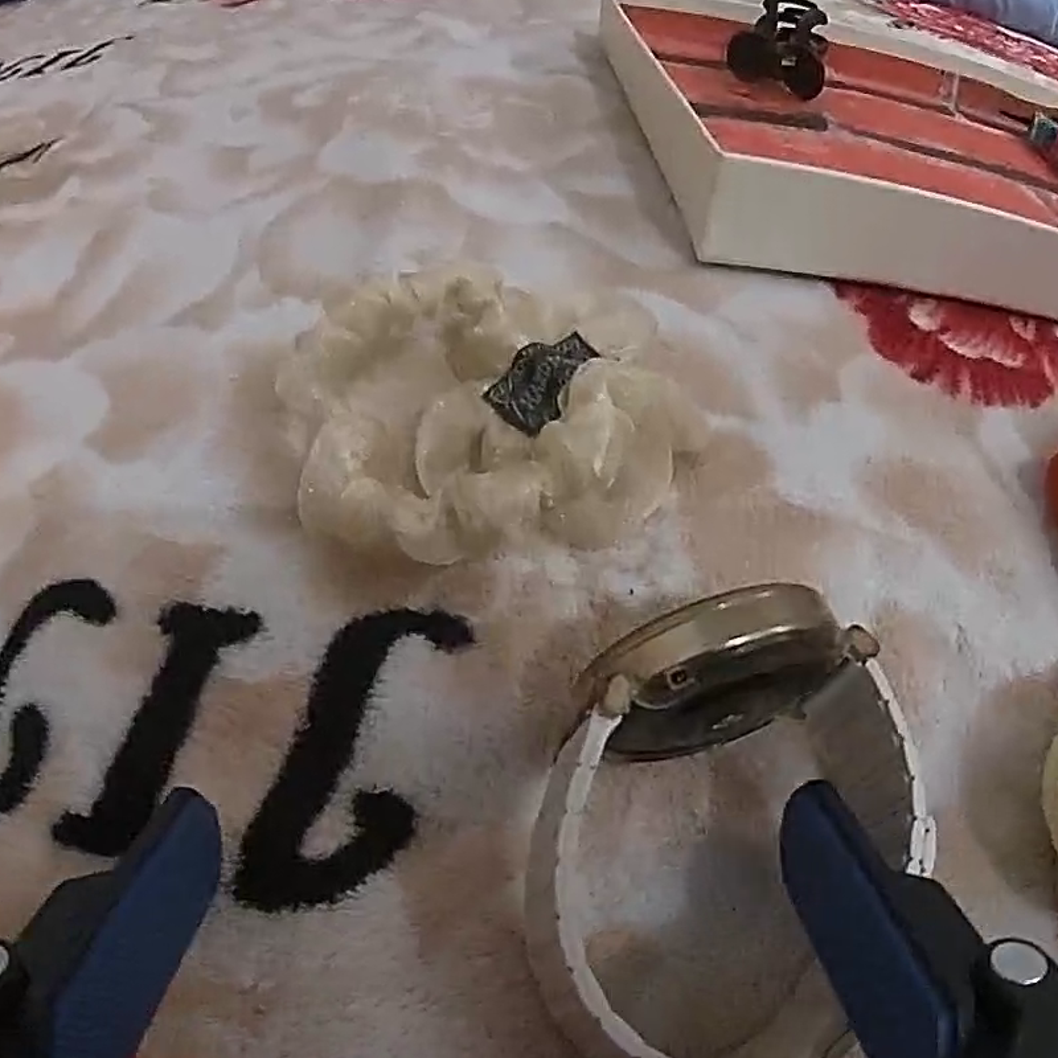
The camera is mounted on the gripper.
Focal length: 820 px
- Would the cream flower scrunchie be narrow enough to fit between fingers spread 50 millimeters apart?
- no
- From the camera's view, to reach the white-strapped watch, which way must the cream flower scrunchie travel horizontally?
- right
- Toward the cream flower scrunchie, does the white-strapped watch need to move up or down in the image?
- up
